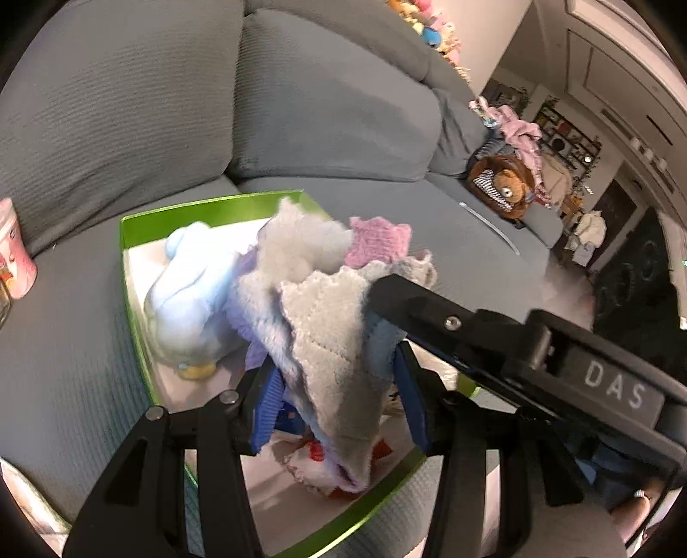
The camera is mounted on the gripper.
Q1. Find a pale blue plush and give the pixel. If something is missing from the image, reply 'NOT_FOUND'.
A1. (189, 301)

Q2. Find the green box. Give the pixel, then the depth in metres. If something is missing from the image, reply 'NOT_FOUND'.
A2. (206, 210), 0.212 m

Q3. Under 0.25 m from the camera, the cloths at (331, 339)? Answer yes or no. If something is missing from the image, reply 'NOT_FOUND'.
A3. Yes

